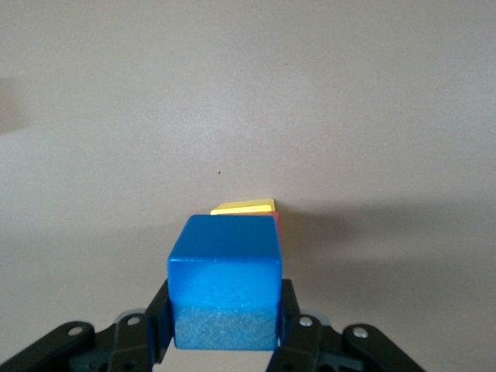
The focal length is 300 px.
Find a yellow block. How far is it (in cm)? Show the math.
Position in the image: (262, 204)
Endpoints: (213, 209), (274, 204)
Size in pixels = √((274 - 213)² + (209 - 204)²) = 61 px
Real size ≈ 5.6 cm
Depth = focal length × real size / size in pixels = 300 × 5.6 / 61 = 27.5 cm
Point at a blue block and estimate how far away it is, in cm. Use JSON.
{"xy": [225, 263], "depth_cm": 12.8}
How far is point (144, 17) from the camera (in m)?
0.281
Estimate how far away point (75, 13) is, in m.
0.289
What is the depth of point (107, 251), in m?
0.304
